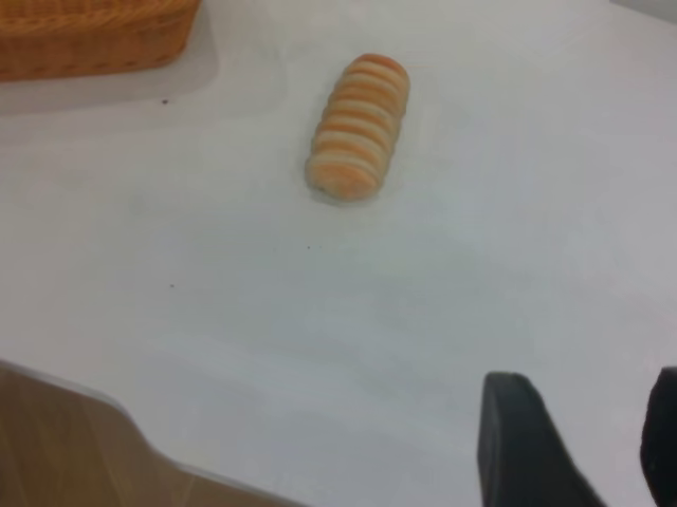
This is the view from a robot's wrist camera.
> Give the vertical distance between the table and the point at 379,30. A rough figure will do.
Roughly 0 millimeters
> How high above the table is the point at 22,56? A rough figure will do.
Roughly 42 millimeters
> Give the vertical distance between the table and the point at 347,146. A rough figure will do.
Roughly 38 millimeters
